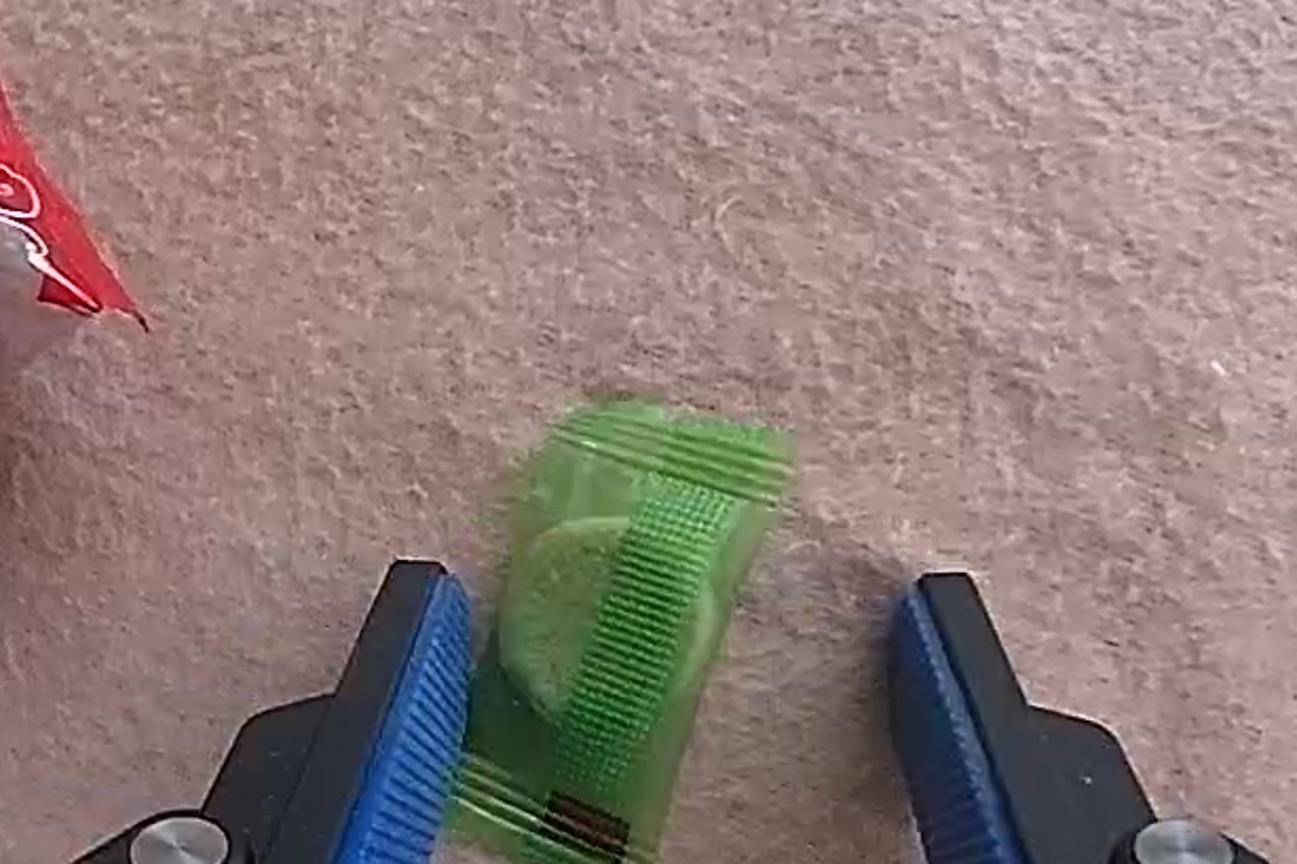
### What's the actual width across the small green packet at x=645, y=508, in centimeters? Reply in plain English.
The small green packet at x=645, y=508 is approximately 2.1 centimeters in width.

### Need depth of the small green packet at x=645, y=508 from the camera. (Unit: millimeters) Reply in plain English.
The distance between the lens and the small green packet at x=645, y=508 is 122 millimeters.

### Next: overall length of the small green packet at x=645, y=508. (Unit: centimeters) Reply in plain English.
The span of the small green packet at x=645, y=508 along its longest direction is 4.7 centimeters.

